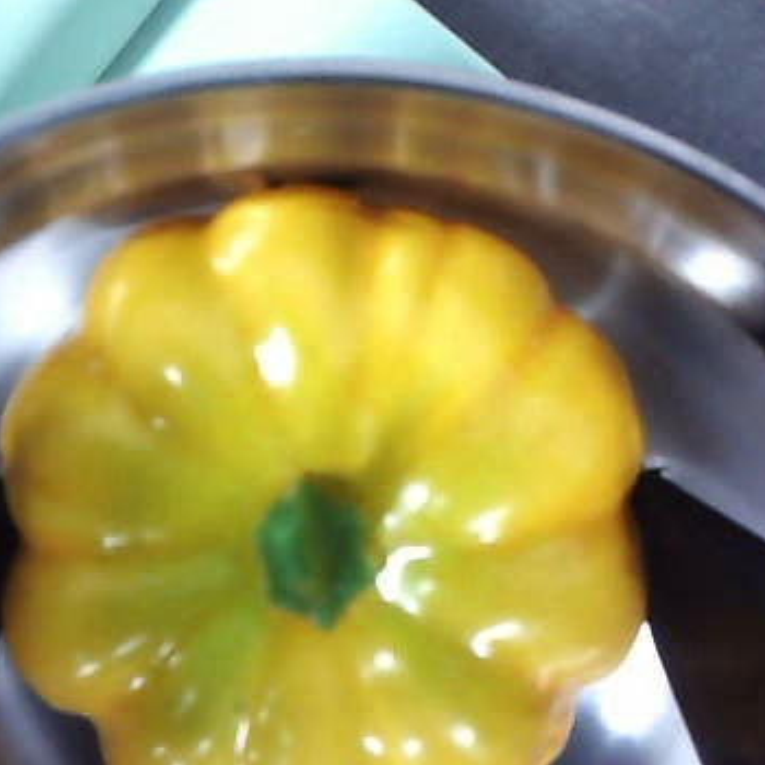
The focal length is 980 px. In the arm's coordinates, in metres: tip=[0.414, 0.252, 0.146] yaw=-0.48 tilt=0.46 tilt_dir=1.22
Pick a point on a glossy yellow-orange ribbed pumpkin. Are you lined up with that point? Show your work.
Glossy yellow-orange ribbed pumpkin: at (326, 593)
Going straight down, the gripper lands at: (329, 508)
Offset right in the image ≈ 0.001 m
Offset up in the image ≈ -0.002 m
Image right, in the arm's axes = (cos(yaw), sin(yaw)) = (cos(-0.48), sin(-0.48)) = (0.887, -0.462)
Image up, in the arm's axes = (-sin(yaw), cos(yaw)) = (0.462, 0.887)
Move = offset right · image right + offset up · image up = 0.001 · (0.887, -0.462) + (-0.002) · (0.462, 0.887) = (0.000, -0.002) m
New position = tip + move = (0.414, 0.252) + (0.000, -0.002) = (0.414, 0.250) m
Length of the move = √(0.000² + (-0.002)²) = 0.002 m
Lined up (within 0.02 m)? 0.002 < 0.02, so yes
